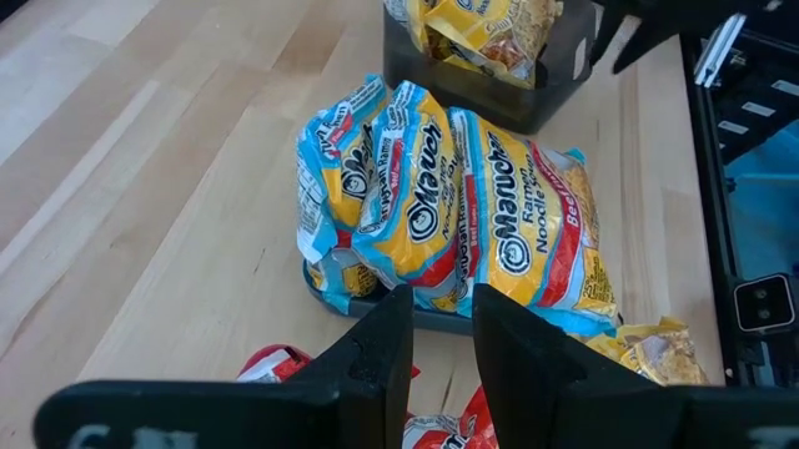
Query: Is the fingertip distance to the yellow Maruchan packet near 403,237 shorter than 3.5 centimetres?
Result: No.
